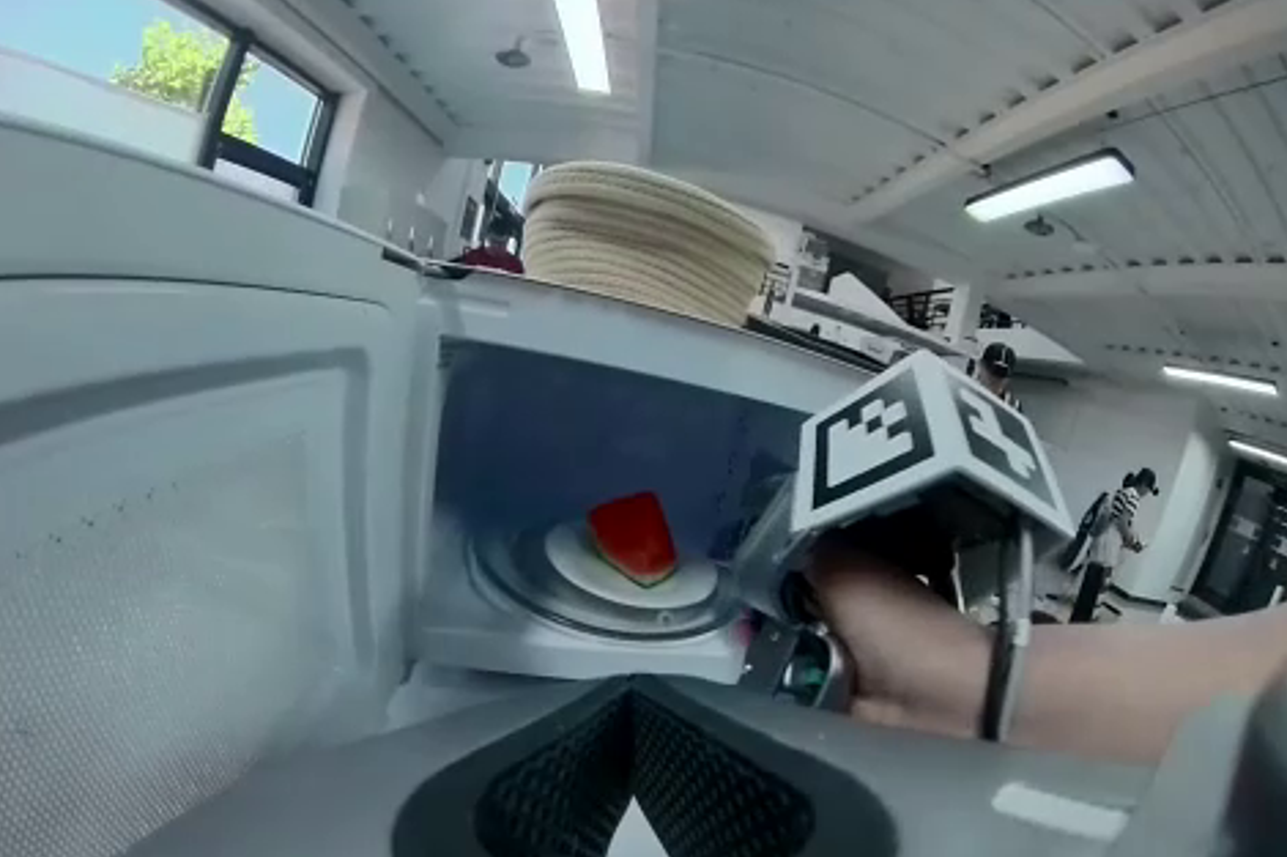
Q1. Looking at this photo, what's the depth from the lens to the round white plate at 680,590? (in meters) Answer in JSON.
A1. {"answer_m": 0.337}

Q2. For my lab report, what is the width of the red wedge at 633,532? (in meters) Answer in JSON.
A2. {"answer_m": 0.061}

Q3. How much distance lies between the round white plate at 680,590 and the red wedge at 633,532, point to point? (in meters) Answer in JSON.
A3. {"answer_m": 0.062}

